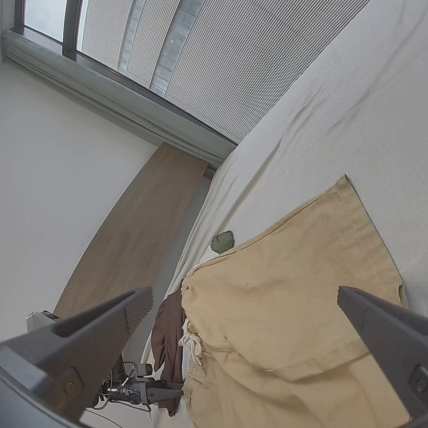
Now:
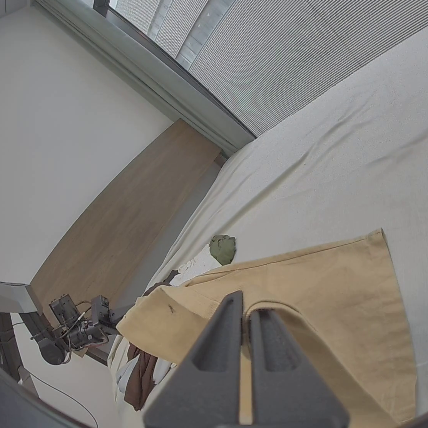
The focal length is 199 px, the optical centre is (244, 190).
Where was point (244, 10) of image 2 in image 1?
[203, 30]
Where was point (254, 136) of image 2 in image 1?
[236, 144]
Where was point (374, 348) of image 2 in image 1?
[359, 270]
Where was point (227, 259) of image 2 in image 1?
[227, 248]
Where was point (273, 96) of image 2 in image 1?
[246, 103]
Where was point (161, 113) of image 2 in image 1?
[145, 141]
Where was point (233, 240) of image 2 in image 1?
[230, 232]
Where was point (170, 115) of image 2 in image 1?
[154, 141]
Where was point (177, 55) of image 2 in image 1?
[150, 85]
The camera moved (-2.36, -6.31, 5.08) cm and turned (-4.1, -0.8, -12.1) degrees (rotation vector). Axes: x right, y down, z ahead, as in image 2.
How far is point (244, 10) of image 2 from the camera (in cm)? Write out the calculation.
Same point in image 1: (203, 30)
Lens distortion: too large to triangulate
Depth ≈ 83.2 cm
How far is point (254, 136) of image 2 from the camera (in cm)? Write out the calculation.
Same point in image 1: (236, 144)
Lens distortion: small
Corrected for the turn = (236, 144) rotated by (4.1, 0.8, 12.1) degrees = (250, 128)
Parallax in y = 128 - 136 = -8 px, too small to triangulate
Depth ≈ 135.9 cm
